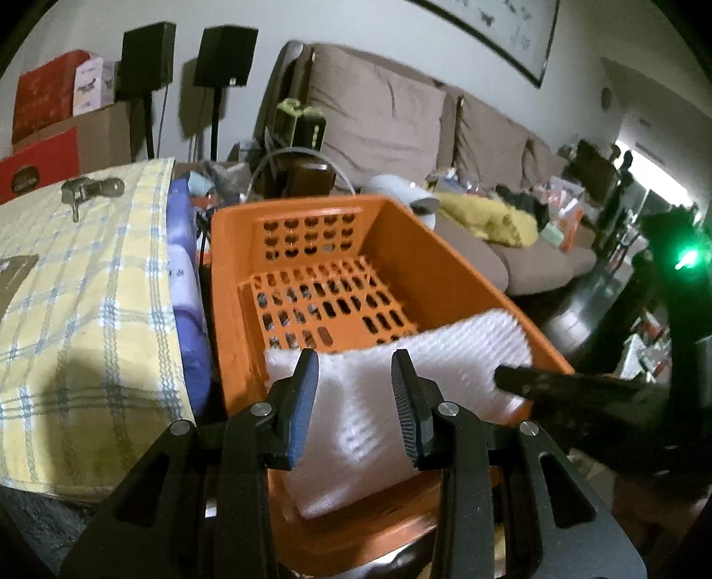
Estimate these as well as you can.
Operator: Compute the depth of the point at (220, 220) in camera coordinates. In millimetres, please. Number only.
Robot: 254
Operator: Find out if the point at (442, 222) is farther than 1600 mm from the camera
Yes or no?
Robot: No.
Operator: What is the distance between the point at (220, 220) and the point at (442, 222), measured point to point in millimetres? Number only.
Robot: 648
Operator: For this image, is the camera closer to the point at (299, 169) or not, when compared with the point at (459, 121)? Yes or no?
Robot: Yes.
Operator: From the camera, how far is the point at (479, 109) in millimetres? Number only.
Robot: 951
